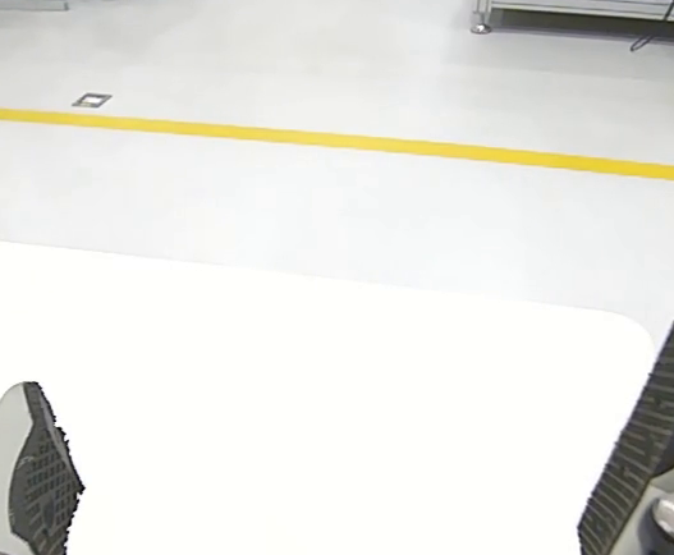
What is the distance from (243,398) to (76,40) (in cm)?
303.8

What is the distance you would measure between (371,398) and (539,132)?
6.207ft

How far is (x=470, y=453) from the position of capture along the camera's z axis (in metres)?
0.37

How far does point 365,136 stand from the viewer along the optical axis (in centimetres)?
213.1

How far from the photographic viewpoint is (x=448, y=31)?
9.347 ft

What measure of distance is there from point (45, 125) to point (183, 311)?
213.6 cm

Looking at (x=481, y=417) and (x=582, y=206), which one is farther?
(x=582, y=206)

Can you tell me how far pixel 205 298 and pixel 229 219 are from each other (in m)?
1.31

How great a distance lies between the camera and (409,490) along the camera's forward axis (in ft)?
1.17

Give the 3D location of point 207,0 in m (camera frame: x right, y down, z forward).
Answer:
(-0.666, -1.402, 3.314)

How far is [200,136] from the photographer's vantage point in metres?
2.20

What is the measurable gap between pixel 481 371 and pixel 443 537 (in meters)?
0.13

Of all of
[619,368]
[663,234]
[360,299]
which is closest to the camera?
[619,368]

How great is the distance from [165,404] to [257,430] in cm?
7.1

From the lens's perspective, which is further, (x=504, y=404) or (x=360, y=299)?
(x=360, y=299)

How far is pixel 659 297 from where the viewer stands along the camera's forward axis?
142.7 cm

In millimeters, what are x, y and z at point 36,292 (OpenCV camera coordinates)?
(-255, 13, 535)

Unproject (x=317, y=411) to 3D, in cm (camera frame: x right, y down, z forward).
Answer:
(-1.5, 9.0, 41.0)

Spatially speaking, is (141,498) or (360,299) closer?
(141,498)

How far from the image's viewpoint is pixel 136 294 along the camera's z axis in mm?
522

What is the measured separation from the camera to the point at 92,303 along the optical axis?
0.52m

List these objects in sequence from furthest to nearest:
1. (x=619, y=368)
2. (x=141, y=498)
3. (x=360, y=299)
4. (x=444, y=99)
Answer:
(x=444, y=99), (x=360, y=299), (x=619, y=368), (x=141, y=498)

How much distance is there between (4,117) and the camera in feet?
7.96
